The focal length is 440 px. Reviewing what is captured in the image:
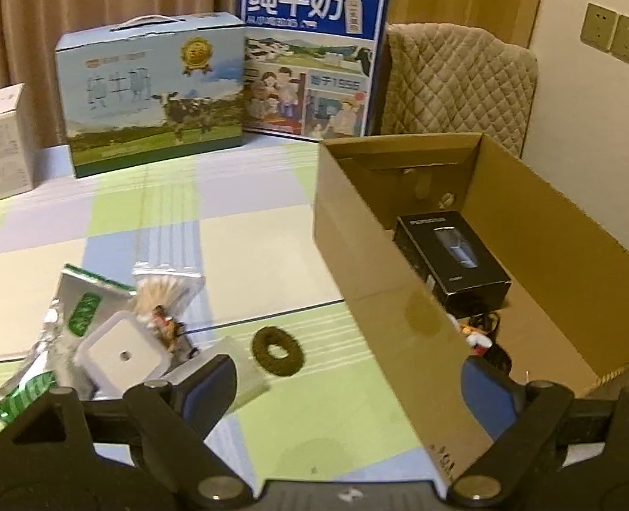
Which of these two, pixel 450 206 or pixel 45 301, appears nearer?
pixel 45 301

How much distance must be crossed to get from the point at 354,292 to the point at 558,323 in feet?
0.757

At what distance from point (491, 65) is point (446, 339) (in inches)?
29.85

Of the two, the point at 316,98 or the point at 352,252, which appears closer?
the point at 352,252

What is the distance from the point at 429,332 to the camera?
27.9cm

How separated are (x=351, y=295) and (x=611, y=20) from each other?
773 millimetres

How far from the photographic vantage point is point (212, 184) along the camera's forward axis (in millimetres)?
600

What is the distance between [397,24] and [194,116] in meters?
0.400

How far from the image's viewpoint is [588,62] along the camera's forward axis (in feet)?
2.360

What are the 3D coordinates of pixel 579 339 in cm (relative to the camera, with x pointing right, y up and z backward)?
(27.5, -8.8, -39.3)

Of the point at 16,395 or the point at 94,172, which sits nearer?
the point at 16,395

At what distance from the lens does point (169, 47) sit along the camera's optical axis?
0.536 meters

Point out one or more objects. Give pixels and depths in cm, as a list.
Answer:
- white square charger (121, 356): 32.9 cm
- checked table (68, 247): 47.9 cm

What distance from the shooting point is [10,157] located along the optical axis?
0.514m

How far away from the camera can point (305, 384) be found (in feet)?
1.210

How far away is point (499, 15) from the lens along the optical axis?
2.562 feet

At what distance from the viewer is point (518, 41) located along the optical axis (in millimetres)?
836

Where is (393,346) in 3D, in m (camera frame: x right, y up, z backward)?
(0.063, -0.074, -0.345)
